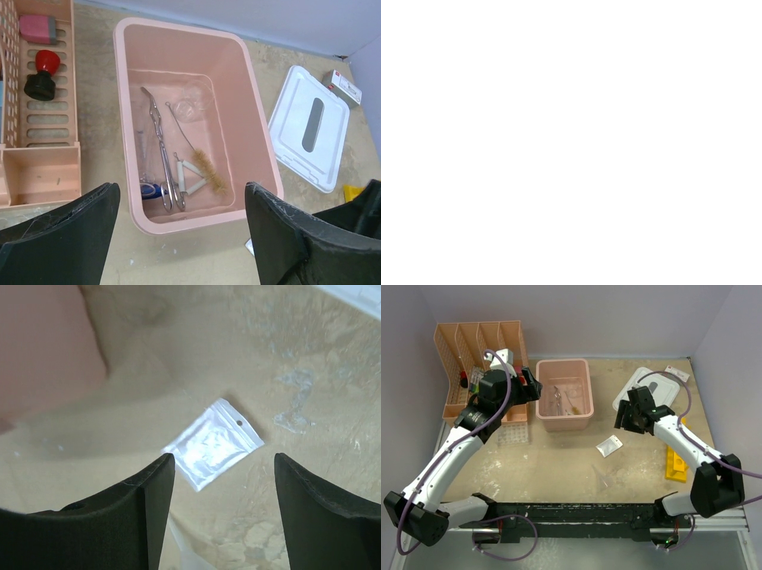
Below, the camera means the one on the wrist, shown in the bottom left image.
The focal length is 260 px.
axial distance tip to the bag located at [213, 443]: 72 millimetres
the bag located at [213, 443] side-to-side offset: 12 millimetres to the left
